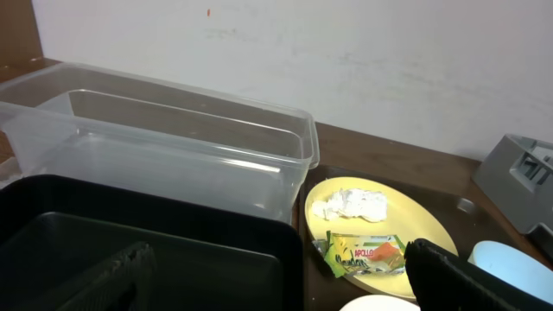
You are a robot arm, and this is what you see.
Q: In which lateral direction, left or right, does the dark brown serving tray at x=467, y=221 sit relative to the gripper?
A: right
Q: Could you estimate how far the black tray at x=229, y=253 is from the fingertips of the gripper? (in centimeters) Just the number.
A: 20.4
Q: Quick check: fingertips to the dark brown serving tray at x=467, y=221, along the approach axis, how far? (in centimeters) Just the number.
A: 26.2
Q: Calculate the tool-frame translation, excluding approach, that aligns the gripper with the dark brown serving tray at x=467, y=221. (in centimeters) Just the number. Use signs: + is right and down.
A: 28.4, 20.0
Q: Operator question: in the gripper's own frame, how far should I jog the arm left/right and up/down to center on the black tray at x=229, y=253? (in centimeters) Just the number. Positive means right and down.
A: -4.9, 14.1
